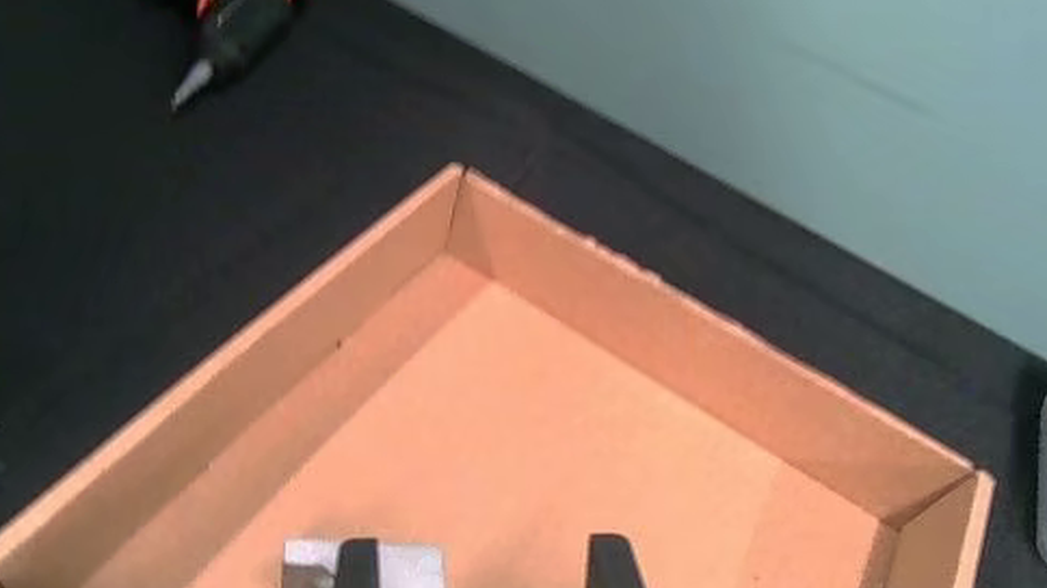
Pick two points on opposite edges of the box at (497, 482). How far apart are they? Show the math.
Actual size ≈ 26.2 cm
Edge pixels: (62, 480), (992, 486)
Size in the image = sqrt((992 - 62)^2 + (486 - 480)^2) = 930 px
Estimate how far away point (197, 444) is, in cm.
24.3
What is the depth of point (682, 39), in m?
0.67
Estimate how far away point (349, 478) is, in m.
0.26
